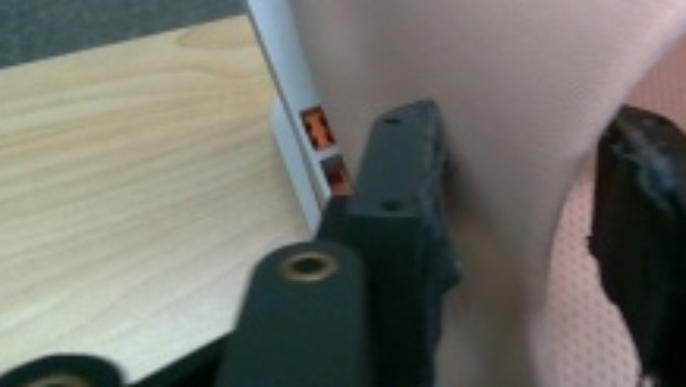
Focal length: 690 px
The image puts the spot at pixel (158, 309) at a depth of 31.0 centimetres.
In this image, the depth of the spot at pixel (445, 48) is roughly 10.3 centimetres.
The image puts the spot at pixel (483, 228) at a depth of 10.0 centimetres.
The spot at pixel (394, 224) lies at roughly 7.7 centimetres from the camera.
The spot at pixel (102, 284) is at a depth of 31.4 centimetres.
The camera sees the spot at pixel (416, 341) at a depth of 8.0 centimetres.
